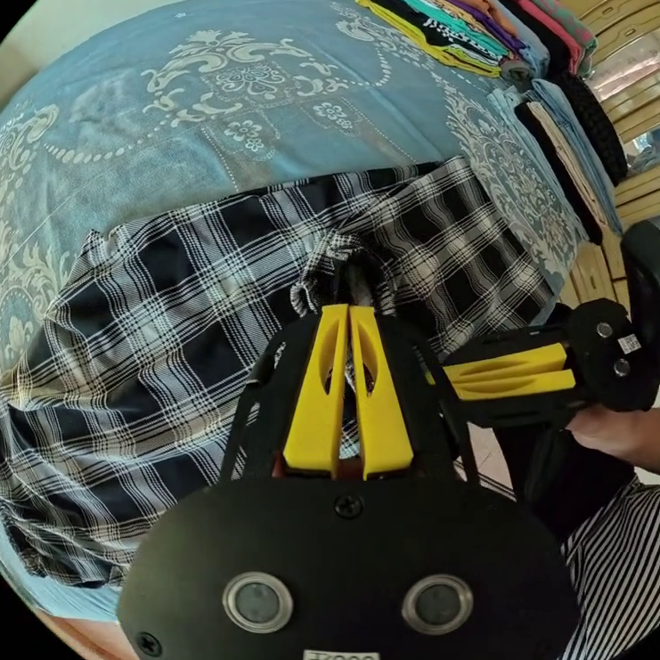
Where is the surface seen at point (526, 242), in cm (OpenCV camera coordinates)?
(35.9, -15.8, 35.6)

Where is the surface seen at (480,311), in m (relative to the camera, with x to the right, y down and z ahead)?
(0.197, -0.023, 0.294)

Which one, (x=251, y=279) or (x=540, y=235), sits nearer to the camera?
(x=251, y=279)

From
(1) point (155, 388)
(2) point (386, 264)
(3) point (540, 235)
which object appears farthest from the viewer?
(3) point (540, 235)

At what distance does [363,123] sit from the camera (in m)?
0.294

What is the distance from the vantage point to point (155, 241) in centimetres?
19.9

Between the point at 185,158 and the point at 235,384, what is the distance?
0.866ft

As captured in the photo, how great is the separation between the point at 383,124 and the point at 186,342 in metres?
0.400

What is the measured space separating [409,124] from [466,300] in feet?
1.012

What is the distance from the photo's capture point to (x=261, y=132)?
0.254 m

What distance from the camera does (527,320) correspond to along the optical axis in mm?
304

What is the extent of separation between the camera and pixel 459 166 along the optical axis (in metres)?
0.311

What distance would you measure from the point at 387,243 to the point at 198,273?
7.94 inches

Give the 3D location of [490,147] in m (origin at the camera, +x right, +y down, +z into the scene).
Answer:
(0.331, -0.383, 0.374)

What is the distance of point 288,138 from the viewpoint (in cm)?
26.2

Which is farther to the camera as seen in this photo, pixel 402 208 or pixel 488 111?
pixel 488 111

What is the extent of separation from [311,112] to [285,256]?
0.779ft

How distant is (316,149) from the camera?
0.883 ft

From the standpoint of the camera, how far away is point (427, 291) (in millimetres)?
277

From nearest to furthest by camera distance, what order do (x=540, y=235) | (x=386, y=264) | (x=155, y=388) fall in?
(x=155, y=388) < (x=386, y=264) < (x=540, y=235)

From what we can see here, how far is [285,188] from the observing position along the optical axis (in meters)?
0.245

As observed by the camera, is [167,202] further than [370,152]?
No

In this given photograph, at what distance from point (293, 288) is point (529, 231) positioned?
45.7 cm
